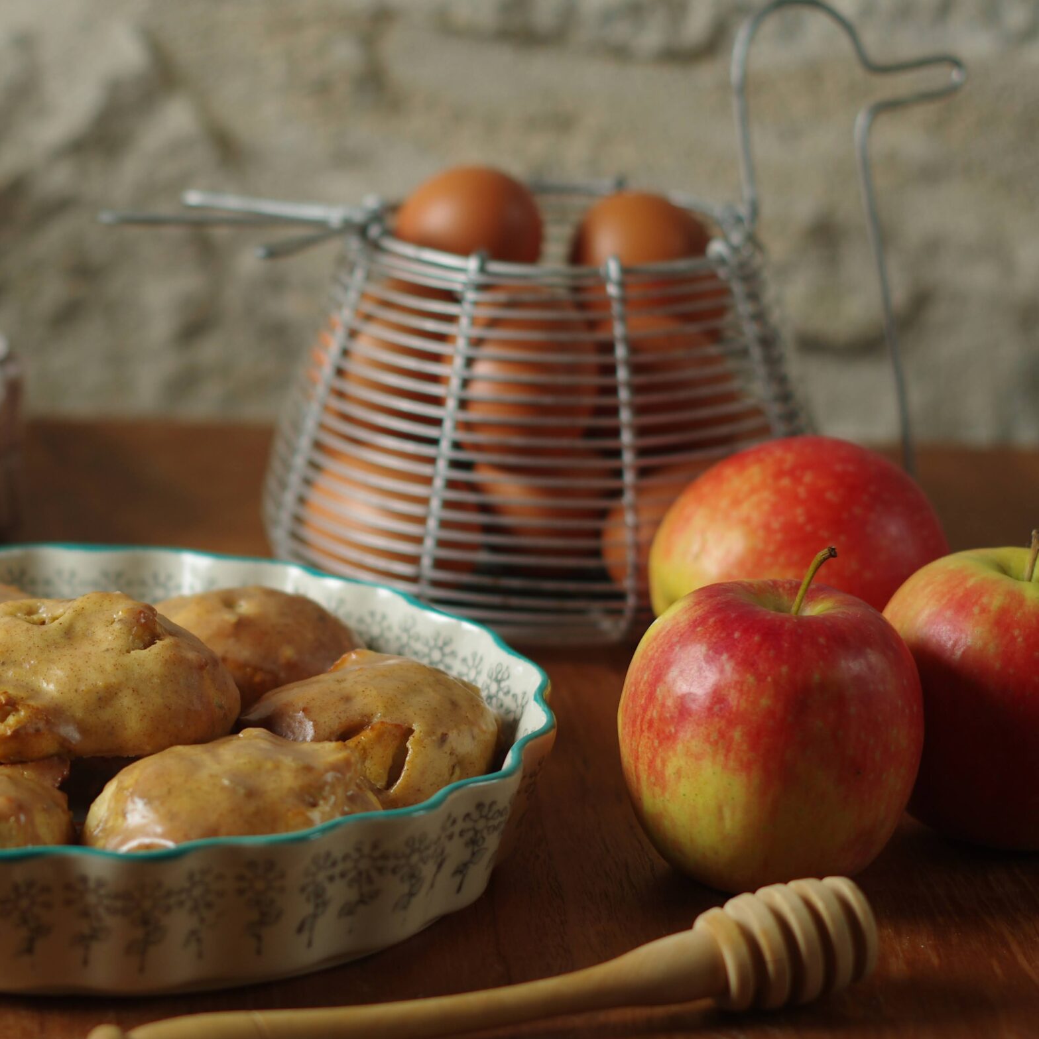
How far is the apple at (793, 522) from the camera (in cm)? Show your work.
Edges: (649, 554), (948, 542)
True size ~ 8.3 cm
Size in pixels = sqrt((948 - 649)**2 + (554 - 542)**2) = 299 px
Focal length ~ 3520 px
Distance from the camera = focal length * true size / size in pixels = 3520 * 8.3 / 299 = 97.7 cm
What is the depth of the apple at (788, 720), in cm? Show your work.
Edges: (829, 545), (829, 875)
True size ~ 8.0 cm
Size in pixels = 875 - 545 = 330 px
Distance from the camera = focal length * true size / size in pixels = 3520 * 8.0 / 330 = 85.3 cm
